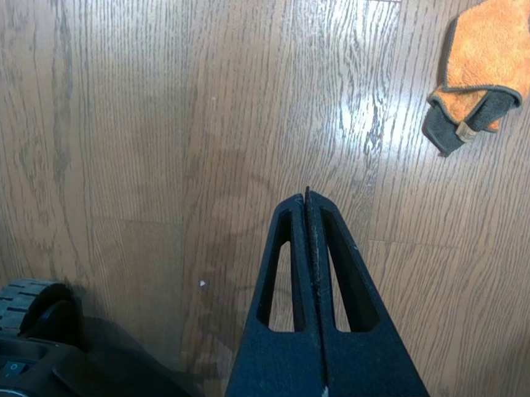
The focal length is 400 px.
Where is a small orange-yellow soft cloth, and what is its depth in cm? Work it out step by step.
Location: (489, 51)
Edges: (444, 65), (529, 90)
Size in pixels = √((529 − 444)² + (90 − 65)²) = 89 px
Actual size ≈ 9.5 cm
Distance from the camera = focal length × actual size ÷ size in pixels = 400 × 9.5 ÷ 89 = 42.7 cm
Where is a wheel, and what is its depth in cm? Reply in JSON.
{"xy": [27, 297], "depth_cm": 47.2}
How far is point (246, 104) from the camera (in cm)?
49.2
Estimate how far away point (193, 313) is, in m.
0.563
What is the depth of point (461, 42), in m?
0.448
